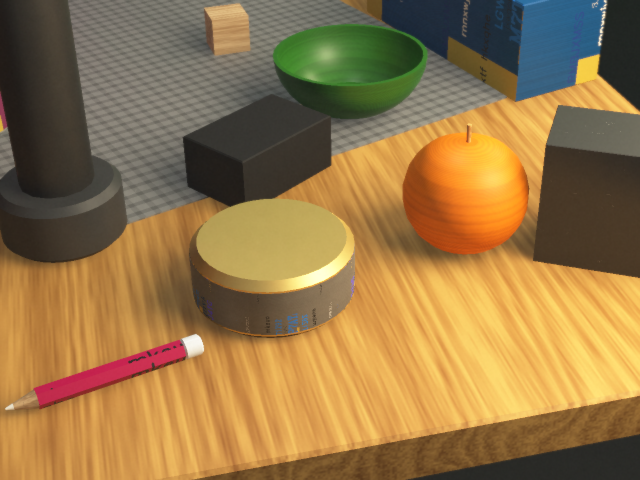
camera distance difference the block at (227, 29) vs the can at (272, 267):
296 mm
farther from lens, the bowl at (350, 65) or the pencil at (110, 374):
the bowl
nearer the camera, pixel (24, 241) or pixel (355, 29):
pixel (24, 241)
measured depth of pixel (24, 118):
556 mm
